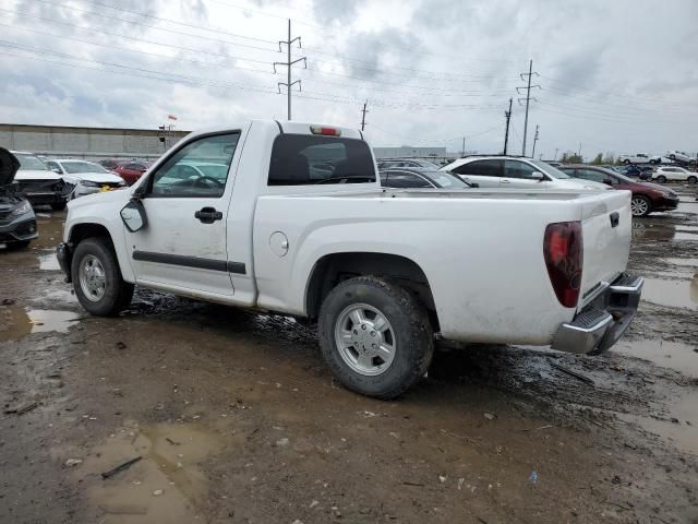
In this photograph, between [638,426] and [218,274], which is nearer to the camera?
[638,426]

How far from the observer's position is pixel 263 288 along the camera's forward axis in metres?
4.09

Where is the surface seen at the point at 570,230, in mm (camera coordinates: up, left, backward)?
(164, -1168, -2869)

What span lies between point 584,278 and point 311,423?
1.80 m

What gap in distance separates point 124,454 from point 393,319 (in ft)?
5.58

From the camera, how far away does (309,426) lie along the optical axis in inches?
129

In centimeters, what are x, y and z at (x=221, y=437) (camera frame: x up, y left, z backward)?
(-101, 73, -315)

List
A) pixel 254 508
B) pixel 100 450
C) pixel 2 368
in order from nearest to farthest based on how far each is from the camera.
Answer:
pixel 254 508 → pixel 100 450 → pixel 2 368

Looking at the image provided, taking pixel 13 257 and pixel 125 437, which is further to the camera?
pixel 13 257

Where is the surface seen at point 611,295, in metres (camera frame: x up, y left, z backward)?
(-0.22, -1.73, -3.59)

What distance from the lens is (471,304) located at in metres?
3.13

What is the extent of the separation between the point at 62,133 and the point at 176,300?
200ft

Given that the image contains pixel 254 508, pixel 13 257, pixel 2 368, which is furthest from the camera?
pixel 13 257

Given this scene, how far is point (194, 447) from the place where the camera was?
304cm

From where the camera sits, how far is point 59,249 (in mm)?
5648

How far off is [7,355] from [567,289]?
14.0 feet

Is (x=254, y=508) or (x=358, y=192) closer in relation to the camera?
(x=254, y=508)

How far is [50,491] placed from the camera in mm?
2615

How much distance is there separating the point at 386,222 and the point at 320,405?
1.27 m

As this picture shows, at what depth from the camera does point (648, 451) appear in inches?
122

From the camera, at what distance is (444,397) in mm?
3758

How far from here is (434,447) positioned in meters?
3.08

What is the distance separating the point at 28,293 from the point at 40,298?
40 centimetres
